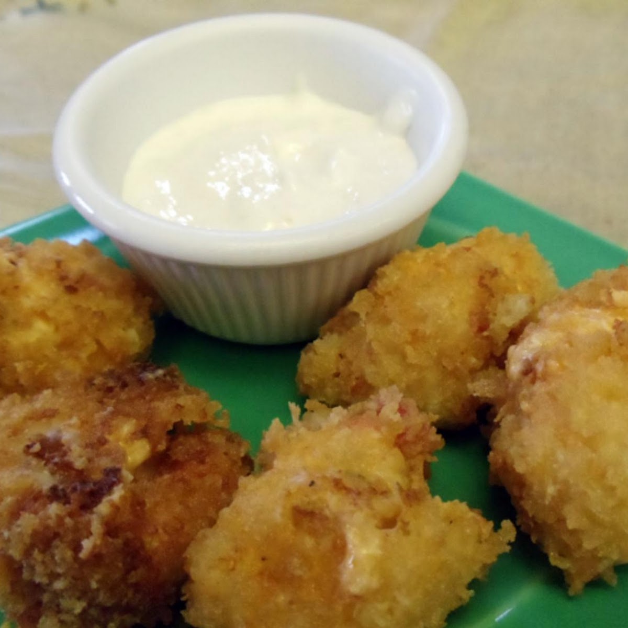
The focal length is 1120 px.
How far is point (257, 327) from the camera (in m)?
0.20
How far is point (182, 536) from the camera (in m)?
0.17
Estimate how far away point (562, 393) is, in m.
0.17
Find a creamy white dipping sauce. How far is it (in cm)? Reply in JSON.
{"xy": [270, 163], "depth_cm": 20.5}
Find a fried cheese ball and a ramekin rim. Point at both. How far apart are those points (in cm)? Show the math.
Fried cheese ball: pixel (432, 326), depth ≈ 18.4 cm
Ramekin rim: pixel (276, 238), depth ≈ 17.8 cm
Gap in the image plane ≈ 2.9 cm
Depth gap = 18.4 − 17.8 = 0.6 cm
Distance = √(gap in the image plane² + depth gap²) = √(2.9² + 0.6²) = 3.0 cm
